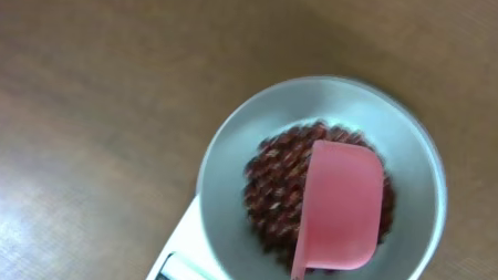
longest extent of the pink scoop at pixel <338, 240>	4.1cm
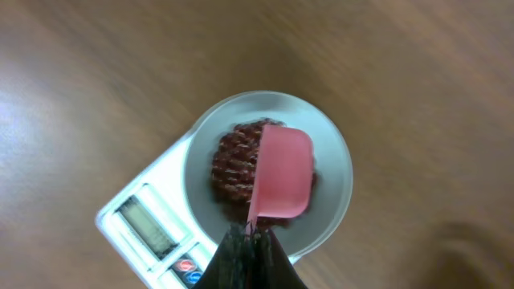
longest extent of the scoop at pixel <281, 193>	4.0cm
